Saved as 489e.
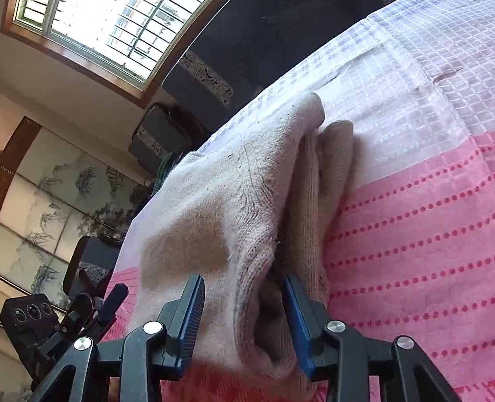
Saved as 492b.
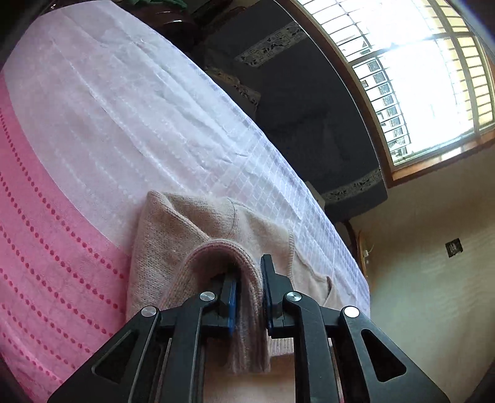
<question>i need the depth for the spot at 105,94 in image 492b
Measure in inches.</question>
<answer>4.5 inches.</answer>
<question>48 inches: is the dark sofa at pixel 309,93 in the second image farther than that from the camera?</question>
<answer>No.</answer>
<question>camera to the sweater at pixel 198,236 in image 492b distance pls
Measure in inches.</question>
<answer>5.1 inches.</answer>
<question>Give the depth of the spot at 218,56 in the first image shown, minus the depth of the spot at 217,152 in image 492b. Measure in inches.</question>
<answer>34.8 inches.</answer>
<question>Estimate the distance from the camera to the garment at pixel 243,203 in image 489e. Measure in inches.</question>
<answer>5.8 inches.</answer>
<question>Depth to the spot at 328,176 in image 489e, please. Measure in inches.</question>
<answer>6.9 inches.</answer>
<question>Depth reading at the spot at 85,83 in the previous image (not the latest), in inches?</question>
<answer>57.2 inches.</answer>
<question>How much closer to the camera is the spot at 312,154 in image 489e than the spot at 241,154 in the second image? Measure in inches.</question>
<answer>2.8 inches.</answer>
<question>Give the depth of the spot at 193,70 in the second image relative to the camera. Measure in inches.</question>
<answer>8.6 inches.</answer>
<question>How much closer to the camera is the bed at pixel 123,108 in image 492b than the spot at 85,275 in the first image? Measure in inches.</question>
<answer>50.5 inches.</answer>
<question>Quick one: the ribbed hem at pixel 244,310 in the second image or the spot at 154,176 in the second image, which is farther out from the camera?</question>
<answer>The spot at 154,176 in the second image.</answer>
